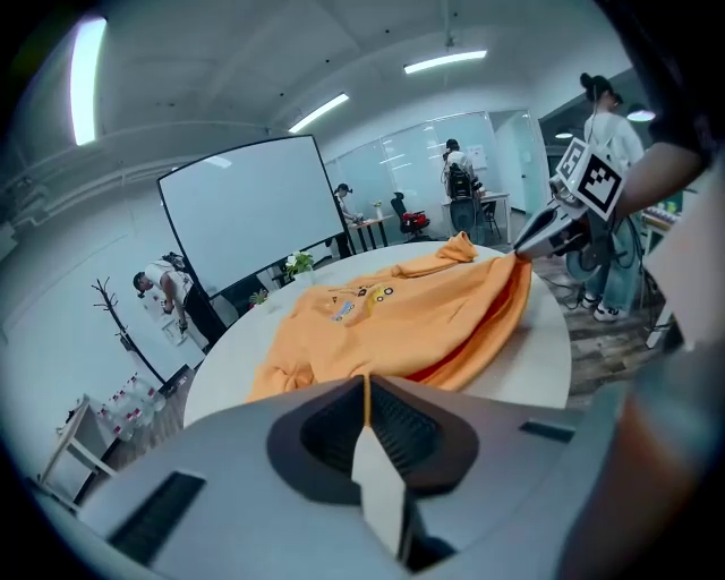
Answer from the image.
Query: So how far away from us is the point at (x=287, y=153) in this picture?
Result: 980 millimeters
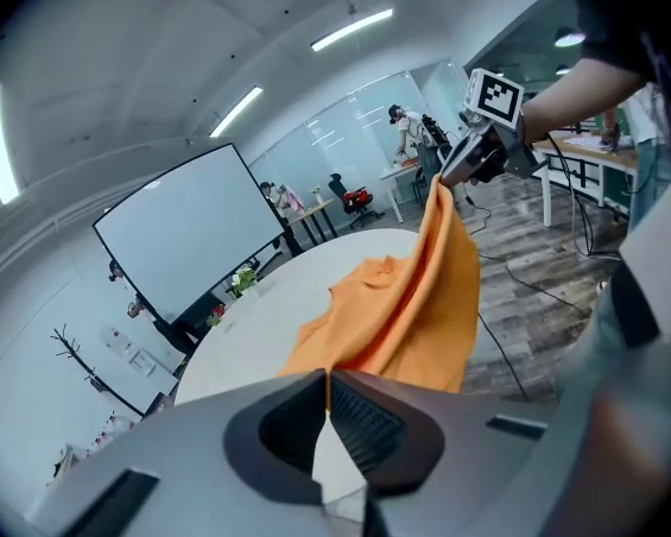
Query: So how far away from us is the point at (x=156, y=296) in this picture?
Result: 832 millimeters
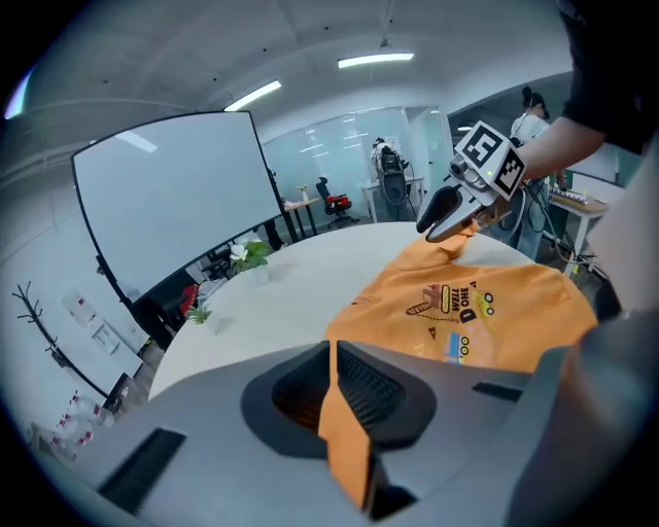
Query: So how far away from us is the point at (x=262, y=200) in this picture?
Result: 1031 millimeters
